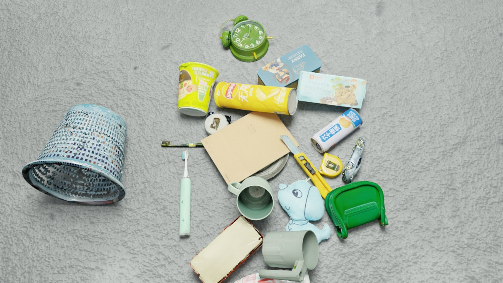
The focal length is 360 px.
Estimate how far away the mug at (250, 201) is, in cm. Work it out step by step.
Edges: (228, 189), (272, 190)
Physical size ≈ 10.4 cm
Size in pixels = √((272 − 228)² + (190 − 189)²) = 44 px
Distance from the camera = focal length × physical size ÷ size in pixels = 360 × 10.4 ÷ 44 = 85.1 cm
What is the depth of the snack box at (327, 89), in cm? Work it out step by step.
Edges: (297, 85), (365, 94)
Physical size ≈ 18.0 cm
Size in pixels = √((365 − 297)² + (94 − 85)²) = 69 px
Distance from the camera = focal length × physical size ÷ size in pixels = 360 × 18.0 ÷ 69 = 93.9 cm
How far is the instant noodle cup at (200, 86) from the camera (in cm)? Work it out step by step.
Edges: (197, 62), (197, 116)
Physical size ≈ 14.8 cm
Size in pixels = 116 − 62 = 54 px
Distance from the camera = focal length × physical size ÷ size in pixels = 360 × 14.8 ÷ 54 = 98.7 cm
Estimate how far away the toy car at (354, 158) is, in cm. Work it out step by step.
Edges: (364, 139), (344, 183)
Physical size ≈ 12.0 cm
Size in pixels = √((364 − 344)² + (183 − 139)²) = 48 px
Distance from the camera = focal length × physical size ÷ size in pixels = 360 × 12.0 ÷ 48 = 90.0 cm
